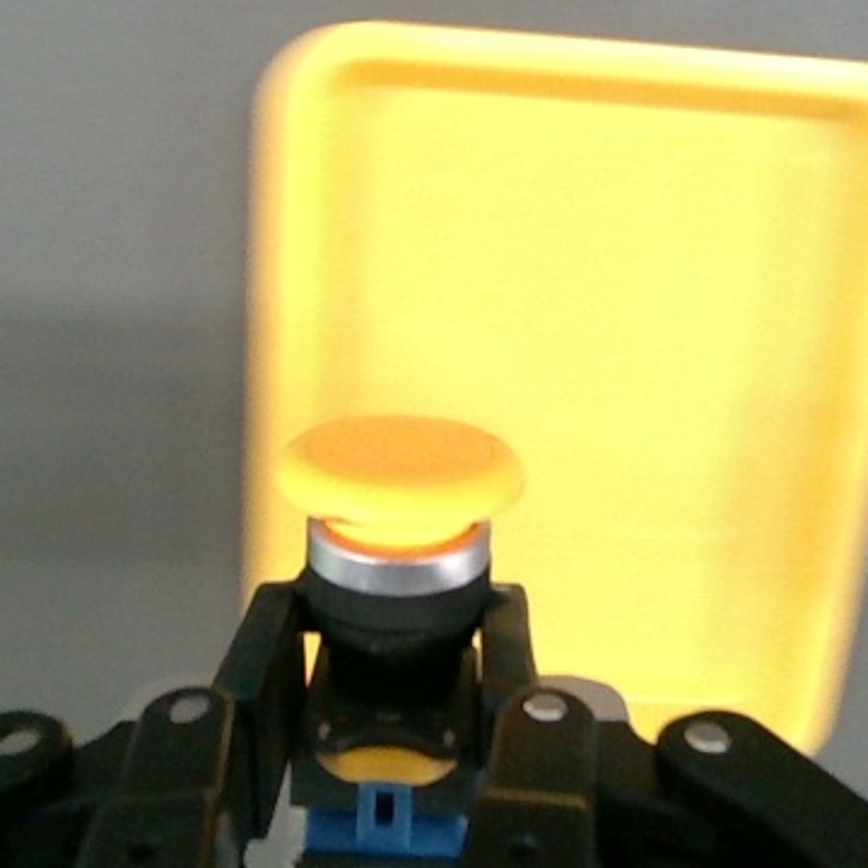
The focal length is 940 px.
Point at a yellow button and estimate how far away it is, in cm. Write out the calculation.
Position in the image: (394, 481)
Edge pixels: (278, 483), (522, 483)
Size in the image = 522 − 278 = 244 px
True size ≈ 3.7 cm
Depth = focal length × true size ÷ size in the image = 940 × 3.7 ÷ 244 = 14.3 cm
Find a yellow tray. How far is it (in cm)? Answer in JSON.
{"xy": [635, 259], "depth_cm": 40.9}
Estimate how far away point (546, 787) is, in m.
0.098
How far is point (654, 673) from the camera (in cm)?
46.1
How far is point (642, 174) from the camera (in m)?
0.400
